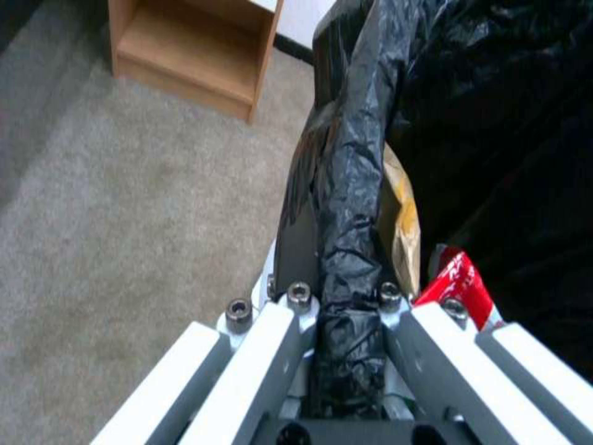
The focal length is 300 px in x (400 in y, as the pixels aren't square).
pixel x=23, y=346 camera distance	480 mm
pixel x=498, y=82 distance to camera	194 mm
estimated 3D distance, pixel x=23, y=346 to pixel x=572, y=194	706 mm
